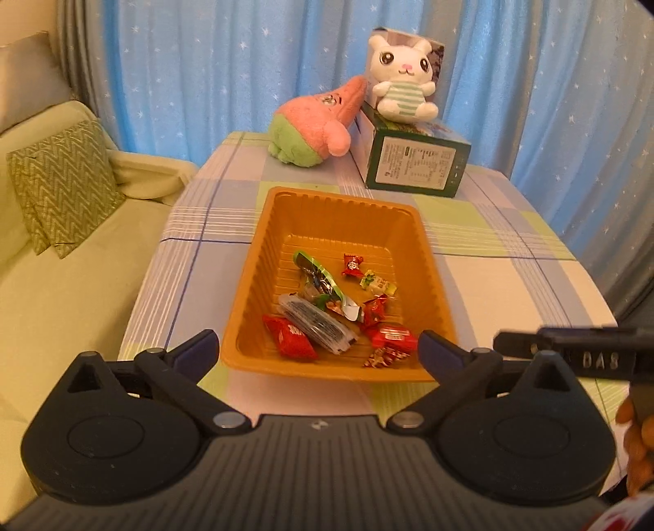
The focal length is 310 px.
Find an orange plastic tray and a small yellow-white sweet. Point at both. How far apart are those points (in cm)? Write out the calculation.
Orange plastic tray: pixel (245, 278), depth: about 29.5 cm
Small yellow-white sweet: pixel (378, 284), depth: about 38.2 cm
Gap in the image plane: about 14.8 cm
Depth gap = 38.2 - 29.5 = 8.7 cm
Straight-line distance = sqrt(gap in the image plane^2 + depth gap^2) = sqrt(14.8^2 + 8.7^2) = 17.2 cm
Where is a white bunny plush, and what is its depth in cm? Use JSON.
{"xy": [403, 78], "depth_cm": 47.8}
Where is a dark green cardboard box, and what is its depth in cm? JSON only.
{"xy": [417, 163], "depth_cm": 55.0}
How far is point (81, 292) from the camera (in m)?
0.697
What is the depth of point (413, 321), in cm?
33.8
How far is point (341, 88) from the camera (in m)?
0.592
